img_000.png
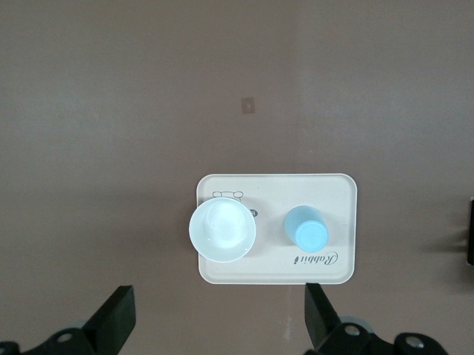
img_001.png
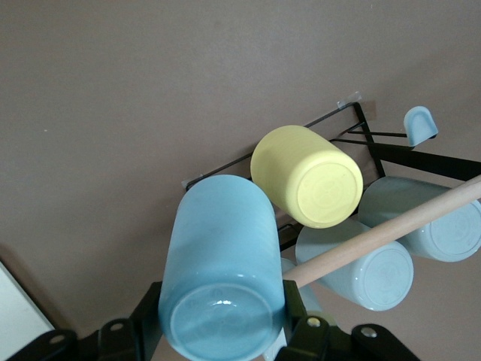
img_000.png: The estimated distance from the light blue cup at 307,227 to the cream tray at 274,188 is 0.11 metres.
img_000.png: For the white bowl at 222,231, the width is 0.12 metres.
